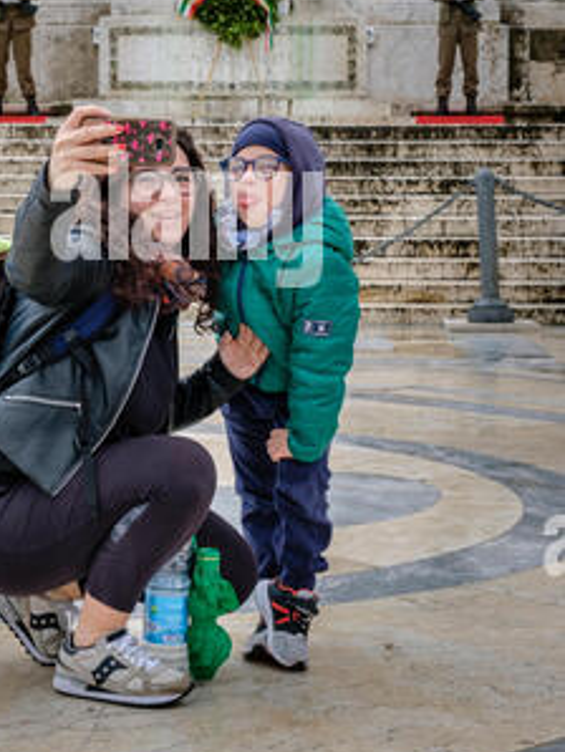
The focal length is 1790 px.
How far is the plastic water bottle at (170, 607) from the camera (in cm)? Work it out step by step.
Edge pixels: (191, 543), (186, 668)
True size ~ 27.8 cm
Size in the image = sqrt((191 - 186)**2 + (668 - 543)**2) = 125 px
Distance = focal length * true size / size in the image = 1790 * 27.8 / 125 = 398.1 cm
